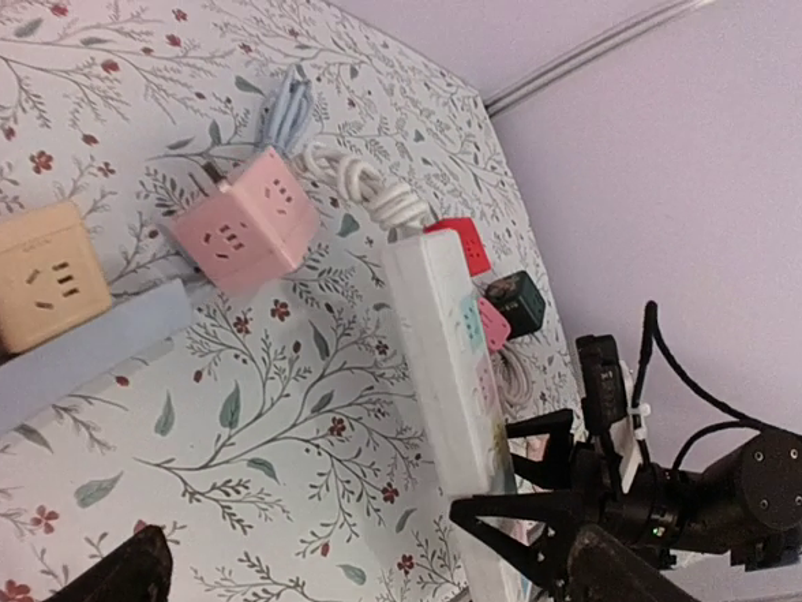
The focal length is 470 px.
**Question:** If the beige cube plug were nudged slightly to the left from the camera's view, would the beige cube plug and the white power strip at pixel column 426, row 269 end up closer together or further apart?
**Answer:** further apart

**Question:** Which piece, right or left, would the white power strip land in if the picture were sliced top to bottom at a point between the beige cube plug and the white power strip?
**Answer:** right

